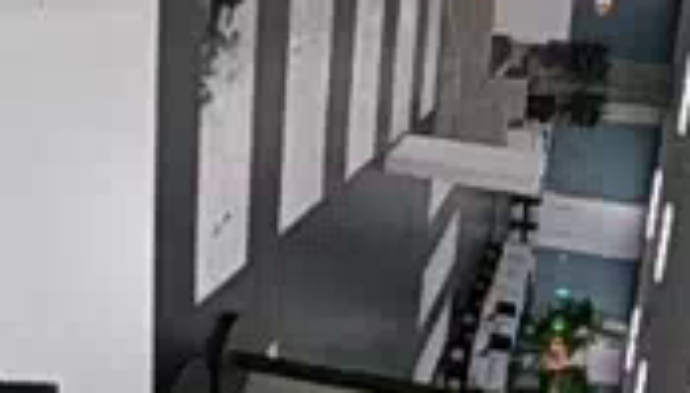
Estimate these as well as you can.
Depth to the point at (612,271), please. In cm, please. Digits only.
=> 1428.7
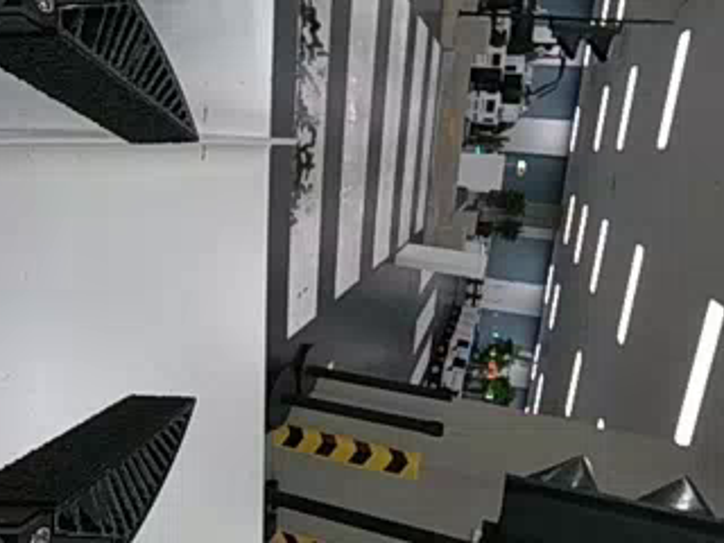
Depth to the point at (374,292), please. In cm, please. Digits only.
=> 439.8
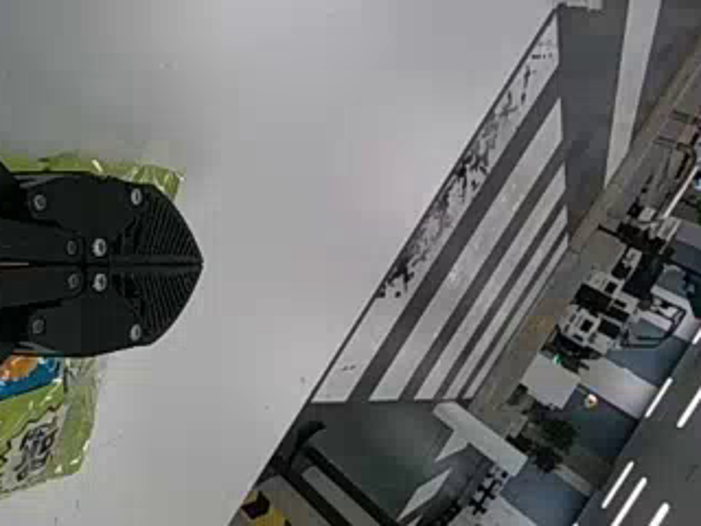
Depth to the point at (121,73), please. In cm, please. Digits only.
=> 19.9
